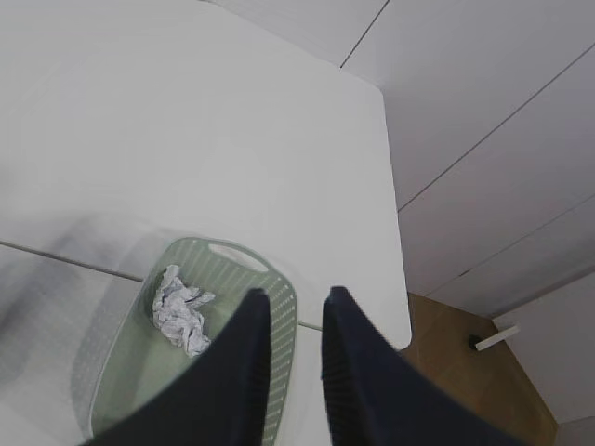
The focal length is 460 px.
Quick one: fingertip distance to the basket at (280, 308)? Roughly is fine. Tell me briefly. 0.38 metres from the fingertips.
